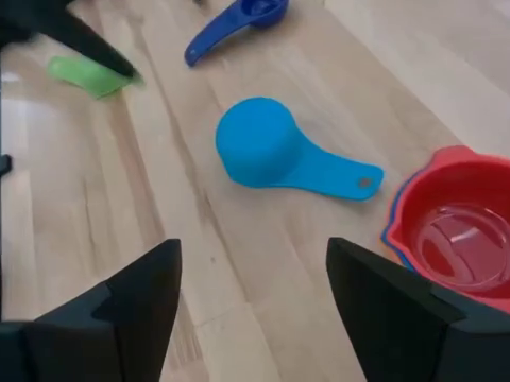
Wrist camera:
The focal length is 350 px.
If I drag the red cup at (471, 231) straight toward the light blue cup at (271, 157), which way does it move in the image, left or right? Left.
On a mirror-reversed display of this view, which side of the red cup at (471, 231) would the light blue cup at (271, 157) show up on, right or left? Right.
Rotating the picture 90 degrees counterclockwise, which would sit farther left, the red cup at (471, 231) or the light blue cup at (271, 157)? The light blue cup.
